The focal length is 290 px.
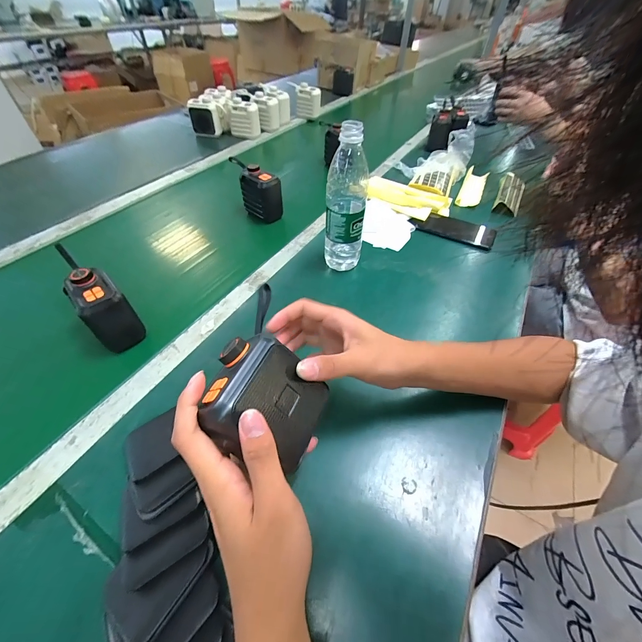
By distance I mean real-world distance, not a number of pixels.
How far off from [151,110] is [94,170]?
1.180 meters

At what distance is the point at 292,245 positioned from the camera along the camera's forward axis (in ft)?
1.933

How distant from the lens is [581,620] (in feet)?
0.865

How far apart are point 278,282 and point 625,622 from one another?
0.529 metres

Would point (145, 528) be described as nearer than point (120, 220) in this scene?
Yes

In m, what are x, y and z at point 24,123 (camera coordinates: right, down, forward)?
(-1.667, -1.112, 1.656)

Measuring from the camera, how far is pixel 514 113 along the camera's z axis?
863mm

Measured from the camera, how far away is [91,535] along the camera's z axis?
0.280m

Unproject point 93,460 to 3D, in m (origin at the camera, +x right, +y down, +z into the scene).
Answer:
(-0.248, 0.152, 0.322)

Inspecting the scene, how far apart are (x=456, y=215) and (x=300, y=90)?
77.4 centimetres

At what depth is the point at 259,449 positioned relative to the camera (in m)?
0.200

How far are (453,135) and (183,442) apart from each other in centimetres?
85.8

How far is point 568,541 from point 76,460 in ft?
1.647

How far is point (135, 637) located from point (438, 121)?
3.774 ft

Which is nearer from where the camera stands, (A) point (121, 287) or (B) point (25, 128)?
(A) point (121, 287)

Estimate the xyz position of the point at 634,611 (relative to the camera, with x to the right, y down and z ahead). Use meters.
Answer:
(0.247, 0.229, 0.232)

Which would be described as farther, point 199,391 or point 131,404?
point 131,404

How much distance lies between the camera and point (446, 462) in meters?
0.320

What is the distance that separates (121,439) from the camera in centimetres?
34.1

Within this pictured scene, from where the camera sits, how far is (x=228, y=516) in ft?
0.614

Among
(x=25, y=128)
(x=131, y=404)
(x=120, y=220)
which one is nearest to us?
(x=131, y=404)

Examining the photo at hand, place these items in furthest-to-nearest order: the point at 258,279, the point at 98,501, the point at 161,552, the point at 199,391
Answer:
the point at 258,279 → the point at 98,501 → the point at 161,552 → the point at 199,391

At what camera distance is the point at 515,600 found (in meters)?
0.326
